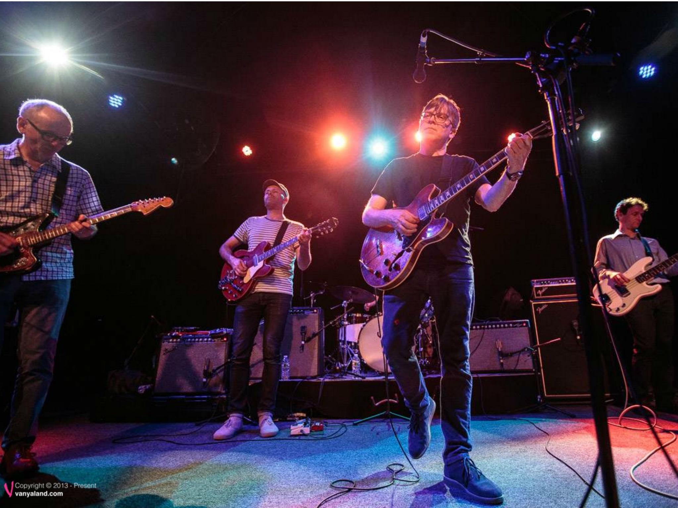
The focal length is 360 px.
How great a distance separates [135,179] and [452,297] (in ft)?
22.2

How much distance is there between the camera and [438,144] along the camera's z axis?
2779 mm

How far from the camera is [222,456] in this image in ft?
10.1

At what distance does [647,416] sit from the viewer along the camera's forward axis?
127 cm

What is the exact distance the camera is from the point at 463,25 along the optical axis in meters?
5.63

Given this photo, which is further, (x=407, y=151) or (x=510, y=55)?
(x=407, y=151)

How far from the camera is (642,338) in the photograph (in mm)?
4793

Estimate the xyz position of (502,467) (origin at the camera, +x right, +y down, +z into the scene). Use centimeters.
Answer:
(115, 151, 257)

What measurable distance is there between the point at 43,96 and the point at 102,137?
96 cm

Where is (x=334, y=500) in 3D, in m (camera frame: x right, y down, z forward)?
(-0.03, 1.40, 2.05)

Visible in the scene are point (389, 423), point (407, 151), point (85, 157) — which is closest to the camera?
point (389, 423)

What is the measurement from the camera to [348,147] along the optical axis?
820 cm

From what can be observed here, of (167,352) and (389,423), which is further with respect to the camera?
(167,352)

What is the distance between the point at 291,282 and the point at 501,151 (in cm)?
289

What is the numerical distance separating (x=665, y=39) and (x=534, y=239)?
3.82m

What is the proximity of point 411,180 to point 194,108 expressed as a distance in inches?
231

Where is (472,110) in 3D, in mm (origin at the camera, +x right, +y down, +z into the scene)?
(2654, -2844, 7199)

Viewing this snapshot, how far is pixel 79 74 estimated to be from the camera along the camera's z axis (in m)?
5.73

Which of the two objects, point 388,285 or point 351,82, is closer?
point 388,285

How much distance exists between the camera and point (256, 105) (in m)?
7.34

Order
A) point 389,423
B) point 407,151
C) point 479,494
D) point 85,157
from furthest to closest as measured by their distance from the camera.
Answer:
1. point 407,151
2. point 85,157
3. point 389,423
4. point 479,494

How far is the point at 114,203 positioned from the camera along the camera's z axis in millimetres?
6668

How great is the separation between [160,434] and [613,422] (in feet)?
16.2
